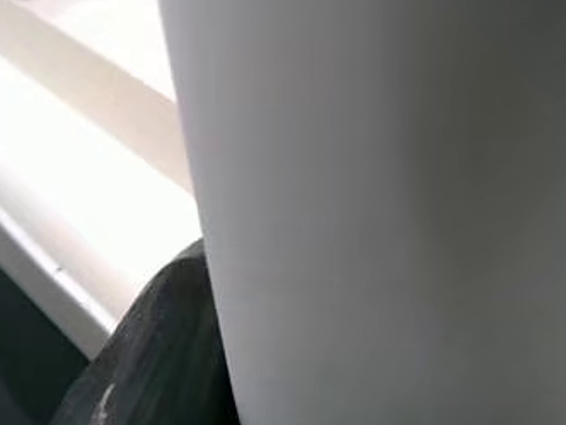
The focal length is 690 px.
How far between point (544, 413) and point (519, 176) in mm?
19

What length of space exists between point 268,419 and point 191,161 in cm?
2.3

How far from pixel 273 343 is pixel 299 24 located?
0.025m

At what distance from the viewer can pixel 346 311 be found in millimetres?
52

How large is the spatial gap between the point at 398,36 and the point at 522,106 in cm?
1.0

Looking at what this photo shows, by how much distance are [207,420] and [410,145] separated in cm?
3.0

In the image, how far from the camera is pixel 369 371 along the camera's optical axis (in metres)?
0.053

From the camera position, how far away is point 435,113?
0.157ft

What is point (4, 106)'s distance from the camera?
222mm

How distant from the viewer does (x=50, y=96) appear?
0.226 m

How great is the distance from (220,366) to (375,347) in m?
0.018

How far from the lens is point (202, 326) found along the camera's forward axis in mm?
66

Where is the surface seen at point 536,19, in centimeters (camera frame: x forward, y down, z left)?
(4.3, -1.3, -1.6)

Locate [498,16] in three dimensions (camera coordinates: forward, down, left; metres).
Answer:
(0.043, -0.013, -0.014)

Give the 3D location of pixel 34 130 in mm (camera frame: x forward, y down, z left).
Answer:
(211, -25, 74)

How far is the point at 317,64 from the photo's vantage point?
4.9 centimetres

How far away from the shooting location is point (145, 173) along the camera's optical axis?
0.195 meters

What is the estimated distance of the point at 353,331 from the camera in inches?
2.05
